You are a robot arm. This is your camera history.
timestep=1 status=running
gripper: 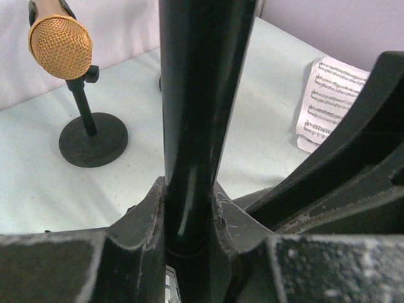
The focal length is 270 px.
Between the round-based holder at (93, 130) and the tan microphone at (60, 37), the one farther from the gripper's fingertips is the round-based holder.
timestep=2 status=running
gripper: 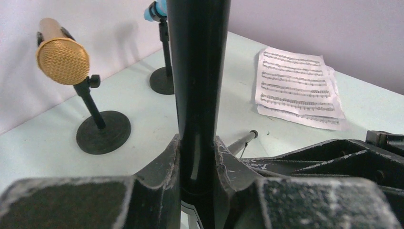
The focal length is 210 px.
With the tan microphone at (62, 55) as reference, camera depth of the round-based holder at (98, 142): farther.
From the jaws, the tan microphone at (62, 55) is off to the left as seen in the photo.
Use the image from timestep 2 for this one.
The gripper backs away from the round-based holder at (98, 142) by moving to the right.
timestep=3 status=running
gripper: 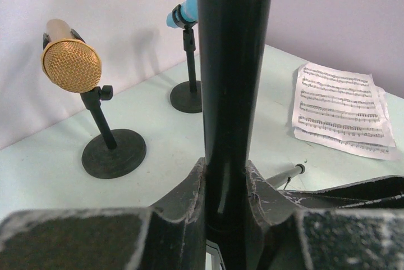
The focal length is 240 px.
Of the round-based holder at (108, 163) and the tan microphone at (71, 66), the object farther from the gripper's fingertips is the round-based holder.
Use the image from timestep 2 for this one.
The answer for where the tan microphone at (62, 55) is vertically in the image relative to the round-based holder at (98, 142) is up.
